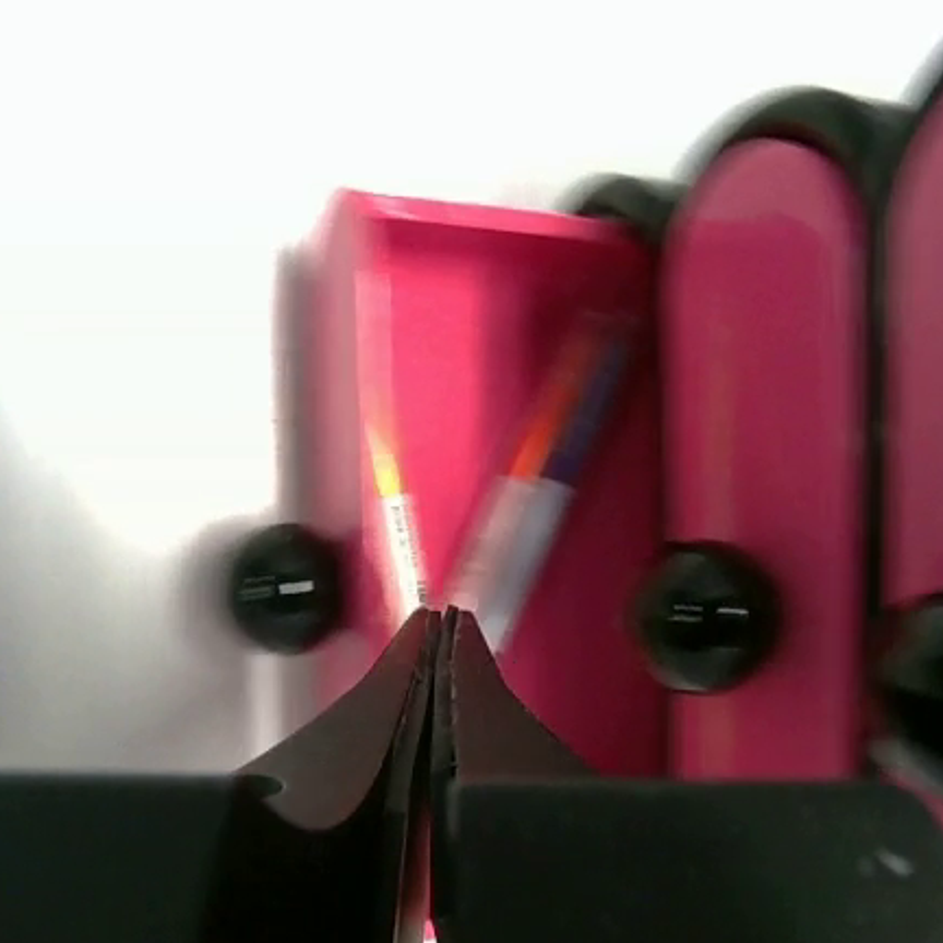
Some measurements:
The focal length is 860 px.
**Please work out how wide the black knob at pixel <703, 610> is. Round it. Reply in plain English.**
The real width of the black knob at pixel <703, 610> is roughly 1 inch.

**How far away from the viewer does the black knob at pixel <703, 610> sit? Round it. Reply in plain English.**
The distance between the lens and the black knob at pixel <703, 610> is 6 inches.

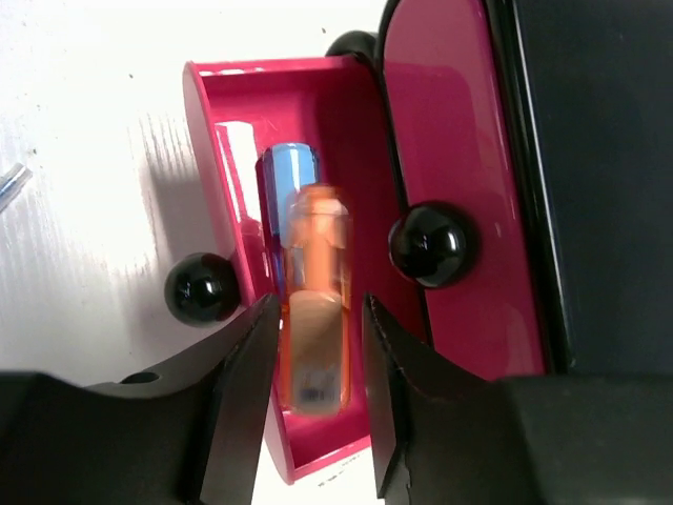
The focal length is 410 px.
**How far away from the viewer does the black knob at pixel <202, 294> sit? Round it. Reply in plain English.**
The distance between the lens and the black knob at pixel <202, 294> is 6 inches.

